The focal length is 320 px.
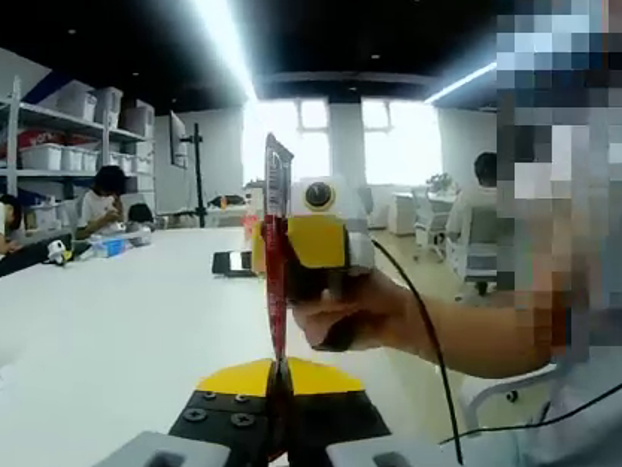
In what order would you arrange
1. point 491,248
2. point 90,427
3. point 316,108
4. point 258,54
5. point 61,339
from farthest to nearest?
point 316,108, point 258,54, point 491,248, point 61,339, point 90,427

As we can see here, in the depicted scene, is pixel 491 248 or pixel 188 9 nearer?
pixel 491 248

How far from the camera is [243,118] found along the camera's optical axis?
4893mm

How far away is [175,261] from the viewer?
105.8 centimetres

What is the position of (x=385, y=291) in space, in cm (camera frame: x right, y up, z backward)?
(6.6, -5.2, -27.1)

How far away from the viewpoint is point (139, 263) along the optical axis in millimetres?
1018

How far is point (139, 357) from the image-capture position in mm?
428

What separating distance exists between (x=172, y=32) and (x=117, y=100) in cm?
124.8

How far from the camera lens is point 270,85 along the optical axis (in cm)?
481.9

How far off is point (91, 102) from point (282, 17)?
2.226 m

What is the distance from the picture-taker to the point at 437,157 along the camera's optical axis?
199.89 inches

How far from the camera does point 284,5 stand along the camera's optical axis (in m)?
2.308

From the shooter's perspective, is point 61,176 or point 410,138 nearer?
point 61,176

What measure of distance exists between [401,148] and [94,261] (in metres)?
4.954

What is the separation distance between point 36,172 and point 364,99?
15.901 ft

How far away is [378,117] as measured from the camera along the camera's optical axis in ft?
16.529

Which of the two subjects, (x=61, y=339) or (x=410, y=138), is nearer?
(x=61, y=339)

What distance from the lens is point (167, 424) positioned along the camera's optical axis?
28.8cm

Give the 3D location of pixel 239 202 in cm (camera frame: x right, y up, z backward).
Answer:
(-88.9, 38.6, -383.1)

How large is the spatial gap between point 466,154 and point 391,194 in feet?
5.379

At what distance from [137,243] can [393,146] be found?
4598 mm

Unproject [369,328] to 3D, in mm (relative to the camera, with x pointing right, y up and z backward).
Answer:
(55, -89, -282)

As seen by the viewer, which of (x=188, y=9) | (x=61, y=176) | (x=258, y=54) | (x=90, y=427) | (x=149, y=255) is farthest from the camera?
(x=258, y=54)
